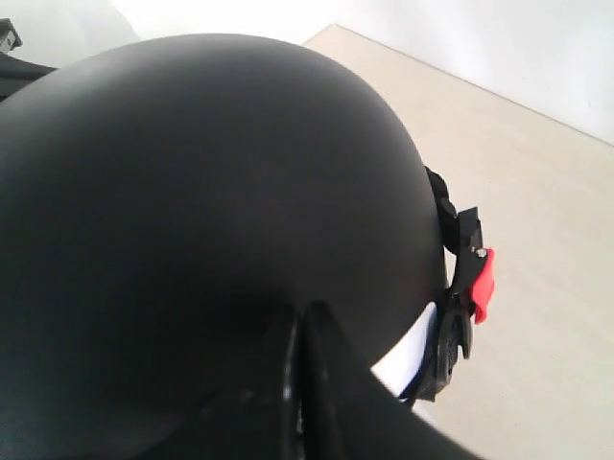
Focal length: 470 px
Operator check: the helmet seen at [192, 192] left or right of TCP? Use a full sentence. The helmet seen at [192, 192] is positioned to the gripper's left.
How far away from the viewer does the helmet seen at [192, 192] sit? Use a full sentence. The scene depth at the helmet seen at [192, 192] is 120 mm.
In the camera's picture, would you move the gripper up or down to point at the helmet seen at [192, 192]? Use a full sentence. Pointing the TCP at the helmet seen at [192, 192] means moving it in the image up.
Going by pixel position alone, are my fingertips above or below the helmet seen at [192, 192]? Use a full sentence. In the 2D image, the fingertips are below the helmet seen at [192, 192].
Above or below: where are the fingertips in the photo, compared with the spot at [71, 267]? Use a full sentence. In the photo, the fingertips are below the spot at [71, 267].
